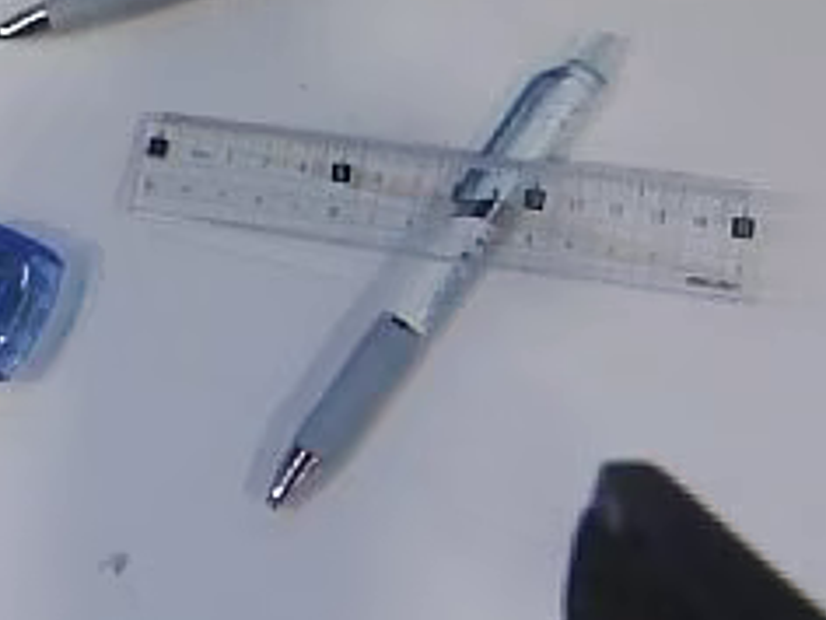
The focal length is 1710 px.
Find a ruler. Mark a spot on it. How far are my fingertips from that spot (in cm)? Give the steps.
Where the fingertips would meet: pixel (200, 519), depth ≈ 12.1 cm
Ruler: pixel (635, 225), depth ≈ 42.6 cm
Ahead = object depth − fingertip depth = 42.6 − 12.1 = 30.5 cm
Right of the fingertips ≈ 10.5 cm
Down from the fingertips ≈ -0.9 cm
Straight-line distance = √(ahead² + right² + down²) = √(30.5² + 10.5² + (-0.9)²) = 32.3 cm
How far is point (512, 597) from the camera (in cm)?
41.3
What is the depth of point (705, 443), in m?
0.420
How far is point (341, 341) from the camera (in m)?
0.434
